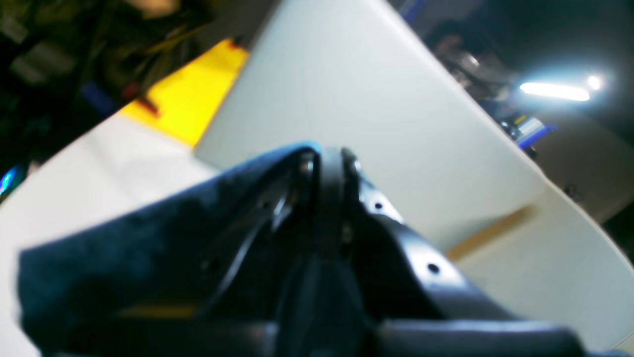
(1) For the spot at (321, 65) and the spot at (159, 26), whose distance to the camera is larger?
Solution: the spot at (159, 26)
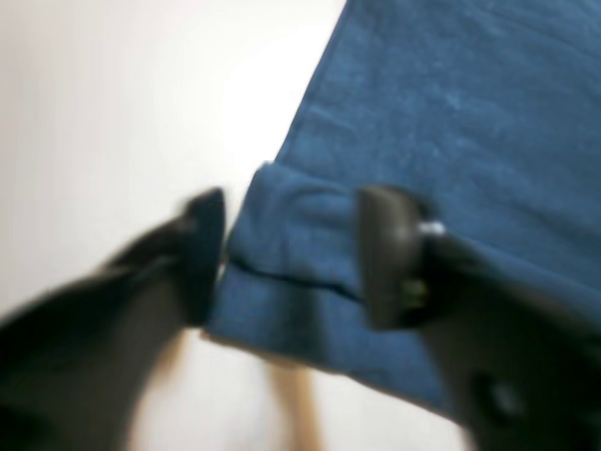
(2) For the spot at (287, 332) and the spot at (509, 77), whose distance to the camera is larger?
Solution: the spot at (509, 77)
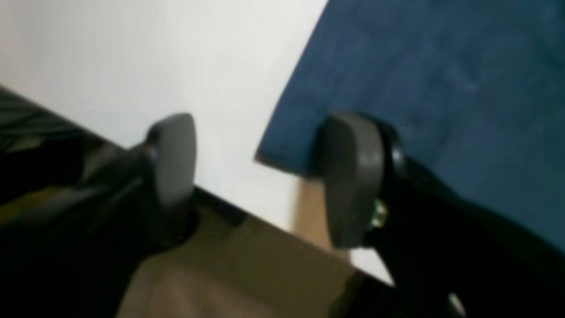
(3) For the spot at (233, 192) and the spot at (391, 148), whose distance to the camera is larger?
Solution: the spot at (233, 192)
